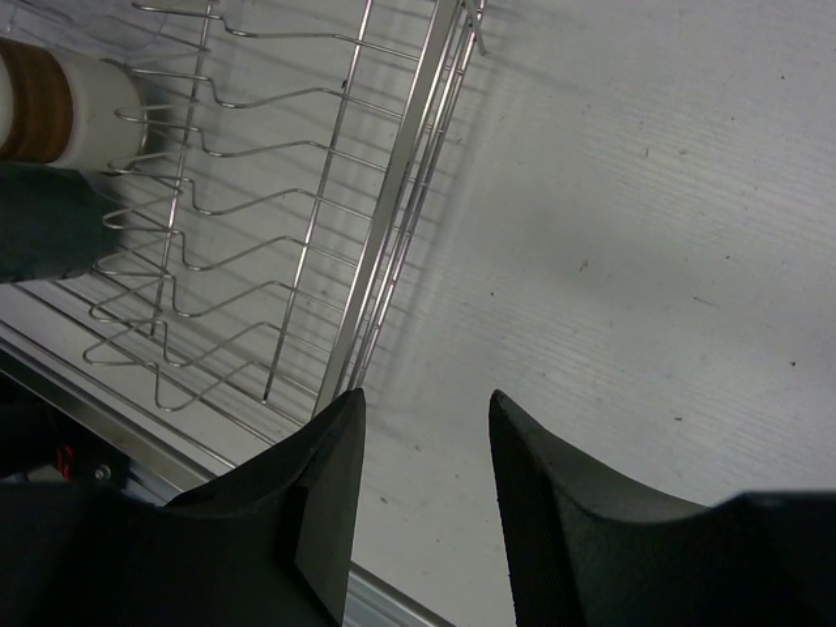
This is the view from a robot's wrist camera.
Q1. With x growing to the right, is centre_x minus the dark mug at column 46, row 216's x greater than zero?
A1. yes

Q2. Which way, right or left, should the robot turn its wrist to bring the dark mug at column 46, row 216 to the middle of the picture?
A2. left

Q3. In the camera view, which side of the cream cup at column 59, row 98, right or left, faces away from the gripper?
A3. left

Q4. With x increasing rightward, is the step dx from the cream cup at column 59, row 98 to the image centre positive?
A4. yes

